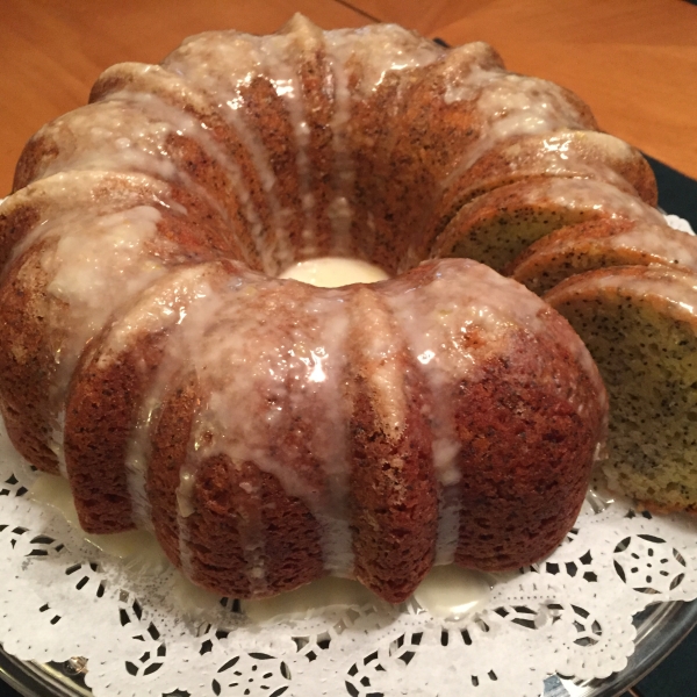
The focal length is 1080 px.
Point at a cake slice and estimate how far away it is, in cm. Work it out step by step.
Pixel: (533, 216)
Edge pixels: (436, 239), (640, 200)
Apparent size = √((640 - 436)² + (239 - 200)²) = 208 px
Real size ≈ 8.3 cm
Distance = focal length · real size / apparent size = 1080 · 8.3 / 208 = 43.1 cm
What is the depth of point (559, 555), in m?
0.416
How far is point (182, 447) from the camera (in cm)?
37.2
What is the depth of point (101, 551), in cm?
41.5
